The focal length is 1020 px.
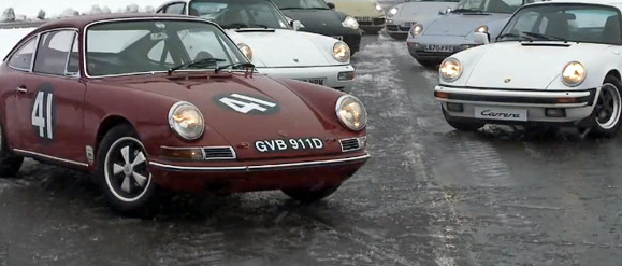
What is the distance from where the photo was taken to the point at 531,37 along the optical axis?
10677 mm

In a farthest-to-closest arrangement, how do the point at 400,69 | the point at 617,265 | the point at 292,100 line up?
the point at 400,69, the point at 292,100, the point at 617,265

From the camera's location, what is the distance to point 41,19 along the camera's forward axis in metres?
33.4

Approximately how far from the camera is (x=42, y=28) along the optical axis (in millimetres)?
7969

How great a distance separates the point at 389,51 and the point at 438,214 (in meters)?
12.9

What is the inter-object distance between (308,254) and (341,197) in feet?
5.26

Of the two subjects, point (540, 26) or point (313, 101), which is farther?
point (540, 26)

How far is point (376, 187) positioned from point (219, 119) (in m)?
1.68

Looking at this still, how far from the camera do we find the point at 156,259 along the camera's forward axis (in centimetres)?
553

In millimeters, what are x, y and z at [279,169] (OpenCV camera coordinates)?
(-189, 222, 6190)

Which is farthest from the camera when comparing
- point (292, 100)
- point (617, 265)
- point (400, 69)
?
point (400, 69)

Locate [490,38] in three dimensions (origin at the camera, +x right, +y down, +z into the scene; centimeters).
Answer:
(266, -140, 1507)

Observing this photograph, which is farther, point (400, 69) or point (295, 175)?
point (400, 69)

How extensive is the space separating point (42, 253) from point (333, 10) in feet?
39.9

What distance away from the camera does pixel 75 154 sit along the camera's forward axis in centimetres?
693

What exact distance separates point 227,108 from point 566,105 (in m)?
4.09

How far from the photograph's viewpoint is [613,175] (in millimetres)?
7976

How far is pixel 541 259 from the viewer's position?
18.2ft

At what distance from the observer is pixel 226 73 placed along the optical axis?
724 cm

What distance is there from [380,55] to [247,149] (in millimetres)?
12474

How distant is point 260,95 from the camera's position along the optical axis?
6.74m

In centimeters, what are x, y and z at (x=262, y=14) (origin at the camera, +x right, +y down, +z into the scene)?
(-62, -151, 1301)

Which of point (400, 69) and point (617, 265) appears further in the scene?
point (400, 69)
